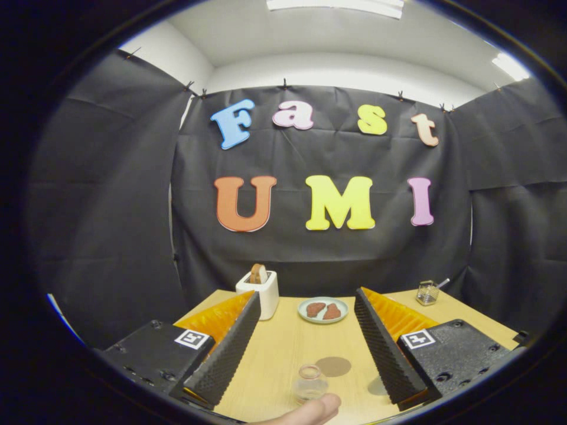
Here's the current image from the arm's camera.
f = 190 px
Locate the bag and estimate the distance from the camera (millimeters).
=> Bag not visible
Is the point at 435,285 nearer to the camera than the point at 144,176, or the other way round?
=> point at 435,285
camera to the point at 285,199 distance pls
Answer in millimeters. Digits only.
=> 891
pale plate visible? (Y/N)
=> Y
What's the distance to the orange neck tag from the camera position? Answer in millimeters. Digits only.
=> No orange neck tag visible
Which is farther out, the wooden table at 279,348 or the point at 260,147?
=> point at 260,147
Which has more distance from the camera: the point at 400,185 or the white toaster?
=> point at 400,185
